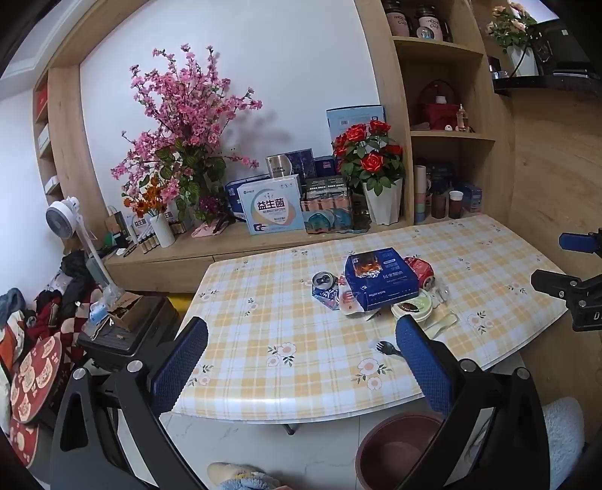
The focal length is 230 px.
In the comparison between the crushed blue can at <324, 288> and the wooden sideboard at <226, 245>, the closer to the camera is the crushed blue can.
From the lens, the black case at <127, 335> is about 82.6 centimeters away.
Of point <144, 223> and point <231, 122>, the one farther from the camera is point <144, 223>.
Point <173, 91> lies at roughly 78.1 centimeters from the camera.
